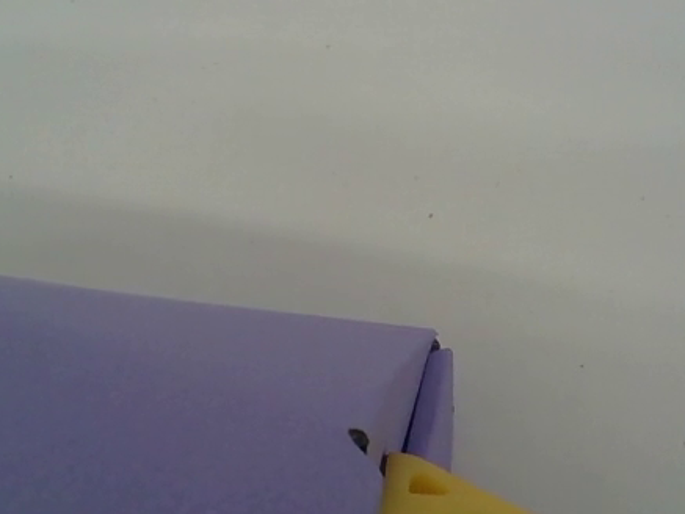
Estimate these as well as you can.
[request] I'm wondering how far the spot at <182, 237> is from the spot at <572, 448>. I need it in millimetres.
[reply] roughly 150 mm
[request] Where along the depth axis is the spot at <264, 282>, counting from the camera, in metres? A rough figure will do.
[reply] 0.21 m, roughly.
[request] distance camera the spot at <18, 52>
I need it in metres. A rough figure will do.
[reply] The depth is 0.31 m.
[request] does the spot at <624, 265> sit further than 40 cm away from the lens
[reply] No
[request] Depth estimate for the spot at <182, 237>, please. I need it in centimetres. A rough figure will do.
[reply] 23 cm.
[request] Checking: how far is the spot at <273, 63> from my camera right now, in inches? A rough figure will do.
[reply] Approximately 11 in.
